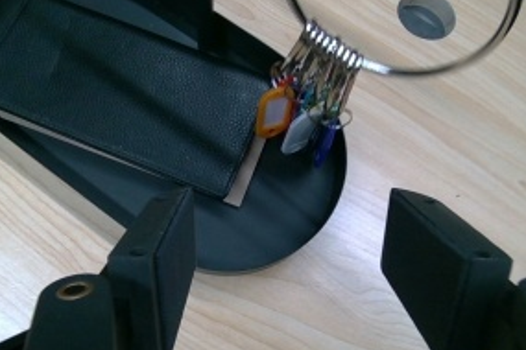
Splitting the picture with one vertical line so the yellow tag at [275, 104] and the black wallet land on different sides, which side gets the black wallet: left or right? -> Left.
Suppose the yellow tag at [275, 104] gets packed so it sits right over the black wallet. In the photo, does the yellow tag at [275, 104] move left or right? -> Left.
If the black wallet rested centered on top of the yellow tag at [275, 104], would it hide the yellow tag at [275, 104] from a camera looking straight down? -> Yes.
Would it be a mistake to say the black wallet is bigger than the yellow tag at [275, 104]? -> No.
